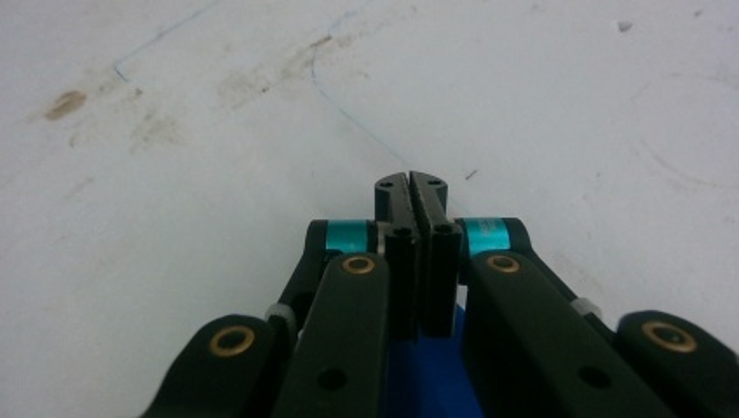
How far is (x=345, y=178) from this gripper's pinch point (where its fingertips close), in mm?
31

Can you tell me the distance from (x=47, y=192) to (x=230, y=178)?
67 mm

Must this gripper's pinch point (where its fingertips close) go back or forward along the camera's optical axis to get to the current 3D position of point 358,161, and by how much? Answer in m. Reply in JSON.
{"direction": "forward", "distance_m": 0.023}

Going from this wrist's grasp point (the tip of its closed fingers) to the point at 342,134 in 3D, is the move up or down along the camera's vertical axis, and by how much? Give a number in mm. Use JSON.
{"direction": "up", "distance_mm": 34}

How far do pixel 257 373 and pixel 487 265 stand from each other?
4.5cm

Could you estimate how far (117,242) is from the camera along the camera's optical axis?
125mm

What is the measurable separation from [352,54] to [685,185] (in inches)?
5.13

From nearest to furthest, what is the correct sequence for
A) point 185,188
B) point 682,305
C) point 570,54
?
point 682,305
point 185,188
point 570,54

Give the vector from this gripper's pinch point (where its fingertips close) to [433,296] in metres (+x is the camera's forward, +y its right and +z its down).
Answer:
(-0.028, 0.005, 0.013)

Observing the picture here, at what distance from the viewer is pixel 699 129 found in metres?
0.135

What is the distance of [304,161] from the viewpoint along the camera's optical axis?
136 millimetres

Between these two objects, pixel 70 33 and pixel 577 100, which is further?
pixel 70 33

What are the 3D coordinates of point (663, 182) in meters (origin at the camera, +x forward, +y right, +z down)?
(0.127, 0.099, -0.009)

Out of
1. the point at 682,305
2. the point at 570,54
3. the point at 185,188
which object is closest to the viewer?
the point at 682,305

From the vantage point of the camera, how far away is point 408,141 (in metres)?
0.138

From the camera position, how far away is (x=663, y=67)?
149 millimetres

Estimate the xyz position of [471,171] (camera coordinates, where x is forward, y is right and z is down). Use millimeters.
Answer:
(131, 35, -13)

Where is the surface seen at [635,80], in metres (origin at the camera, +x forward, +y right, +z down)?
(0.146, 0.104, -0.050)

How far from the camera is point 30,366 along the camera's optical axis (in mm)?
109

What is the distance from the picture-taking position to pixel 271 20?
170 millimetres

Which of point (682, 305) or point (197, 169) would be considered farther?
point (197, 169)

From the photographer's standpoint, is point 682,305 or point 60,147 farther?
point 60,147

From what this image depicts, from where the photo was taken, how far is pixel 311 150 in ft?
0.452

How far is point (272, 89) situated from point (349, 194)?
0.058 metres

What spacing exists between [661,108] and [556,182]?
54mm

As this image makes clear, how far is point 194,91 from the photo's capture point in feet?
0.501

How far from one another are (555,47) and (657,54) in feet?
0.131
